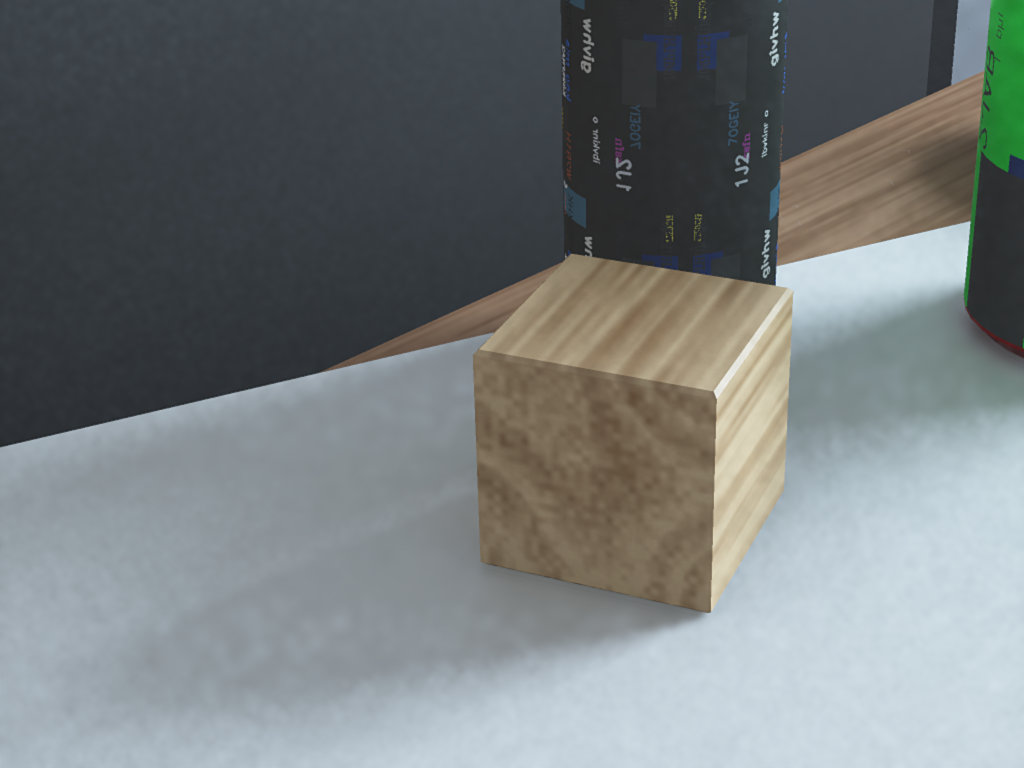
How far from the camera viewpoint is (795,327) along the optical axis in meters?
0.493

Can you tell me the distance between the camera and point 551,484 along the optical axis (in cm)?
38.5

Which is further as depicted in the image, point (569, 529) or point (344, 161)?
point (344, 161)

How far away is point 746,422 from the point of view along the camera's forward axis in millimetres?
384

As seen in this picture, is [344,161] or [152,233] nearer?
[152,233]

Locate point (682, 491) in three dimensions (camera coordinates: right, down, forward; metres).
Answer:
(0.032, 0.020, 0.373)

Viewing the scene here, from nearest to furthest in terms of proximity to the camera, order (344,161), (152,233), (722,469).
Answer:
(722,469) < (152,233) < (344,161)

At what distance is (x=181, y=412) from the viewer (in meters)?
0.462

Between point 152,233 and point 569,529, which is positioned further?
point 152,233

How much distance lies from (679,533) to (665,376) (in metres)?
0.032

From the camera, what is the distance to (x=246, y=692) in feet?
1.201

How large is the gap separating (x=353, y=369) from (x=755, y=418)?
0.409 feet

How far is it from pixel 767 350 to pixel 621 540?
47mm

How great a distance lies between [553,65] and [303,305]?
0.615 ft

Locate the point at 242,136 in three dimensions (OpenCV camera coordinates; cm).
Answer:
(-11.9, -10.9, 87.1)

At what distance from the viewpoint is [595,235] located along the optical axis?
460 mm

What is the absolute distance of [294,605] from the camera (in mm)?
391

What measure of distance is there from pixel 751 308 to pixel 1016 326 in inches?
4.16

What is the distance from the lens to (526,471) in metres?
0.386

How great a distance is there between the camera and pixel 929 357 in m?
0.477

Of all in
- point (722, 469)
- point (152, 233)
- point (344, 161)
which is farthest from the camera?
point (344, 161)

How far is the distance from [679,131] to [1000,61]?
3.06 inches

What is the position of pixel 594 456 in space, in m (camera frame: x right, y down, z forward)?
(0.016, 0.014, 0.378)
